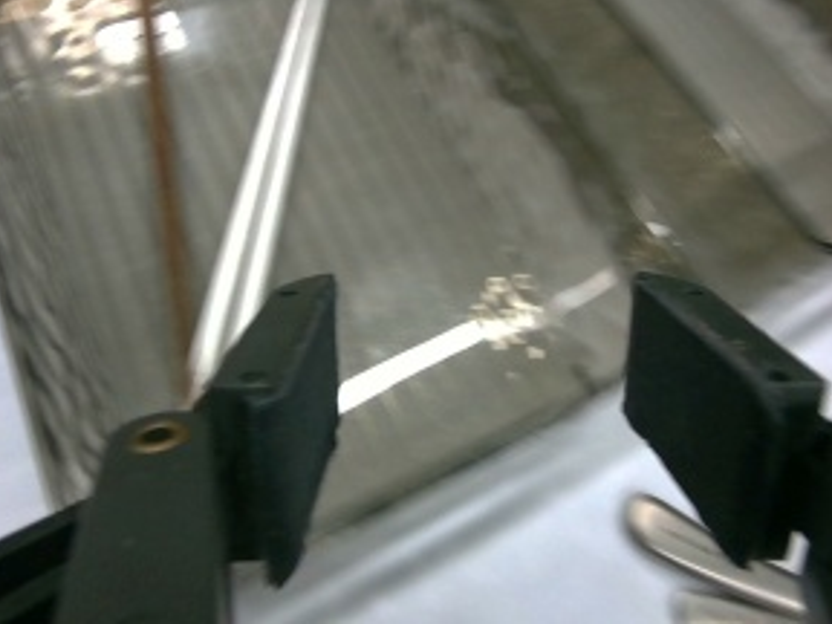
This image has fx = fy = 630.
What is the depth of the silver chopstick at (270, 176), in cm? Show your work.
Actual size ~ 1.8 cm
Edge pixels: (243, 169), (290, 182)
Size in the image = sqrt((290 - 243)**2 + (182 - 169)**2) = 49 px
Distance = focal length * actual size / size in the image = 630 * 1.8 / 49 = 23.1 cm
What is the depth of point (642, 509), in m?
0.21
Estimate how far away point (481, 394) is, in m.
0.22
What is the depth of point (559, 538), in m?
0.20
